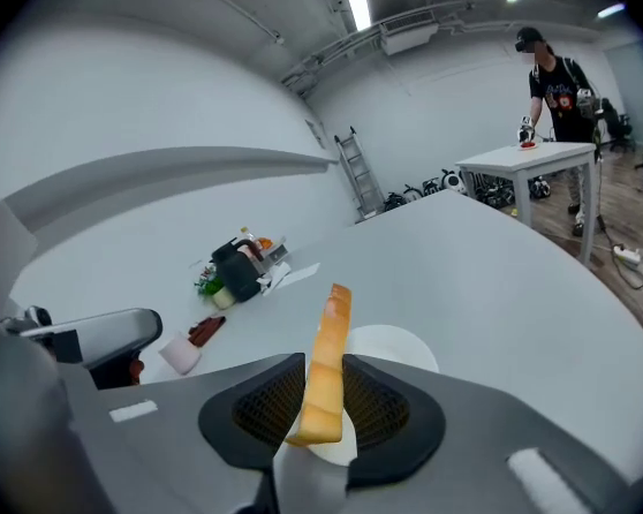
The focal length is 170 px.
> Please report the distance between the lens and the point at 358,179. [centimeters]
307.6 centimeters
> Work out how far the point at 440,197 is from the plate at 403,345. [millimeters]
616 millimeters
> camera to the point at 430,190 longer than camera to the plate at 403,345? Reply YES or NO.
YES
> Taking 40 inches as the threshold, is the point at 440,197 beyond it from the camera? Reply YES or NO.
NO
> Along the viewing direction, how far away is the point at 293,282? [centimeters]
53.6 centimeters
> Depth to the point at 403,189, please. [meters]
2.912 meters
